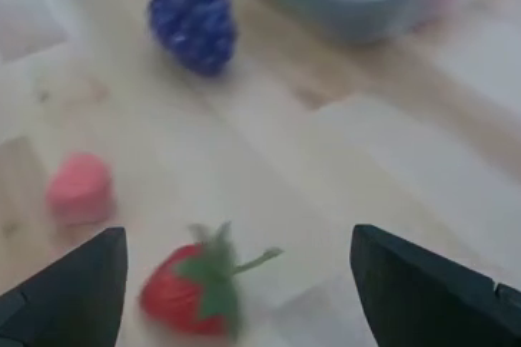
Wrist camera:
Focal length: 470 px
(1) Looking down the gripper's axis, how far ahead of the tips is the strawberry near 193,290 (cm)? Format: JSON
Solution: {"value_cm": 3.4}
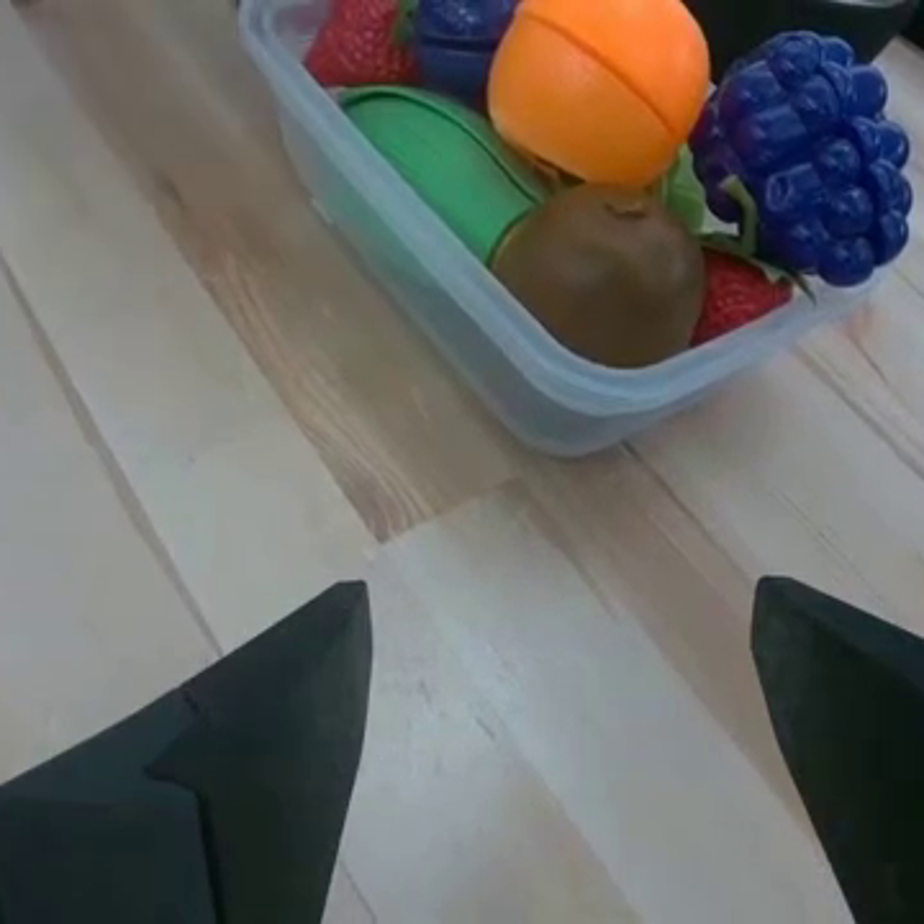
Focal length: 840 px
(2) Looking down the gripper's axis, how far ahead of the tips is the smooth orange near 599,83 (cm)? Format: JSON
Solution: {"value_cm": 11.0}
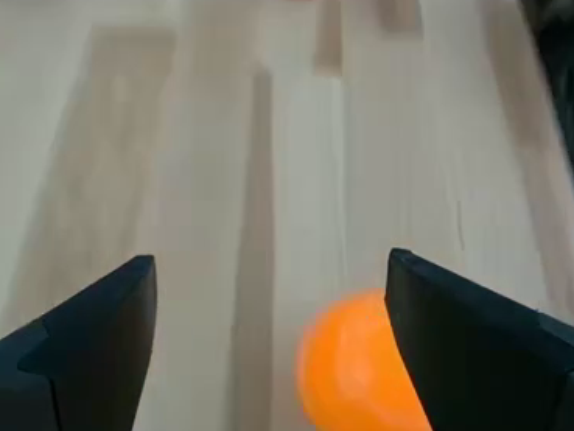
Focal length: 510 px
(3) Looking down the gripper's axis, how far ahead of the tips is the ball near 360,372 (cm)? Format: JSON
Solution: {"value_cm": 2.0}
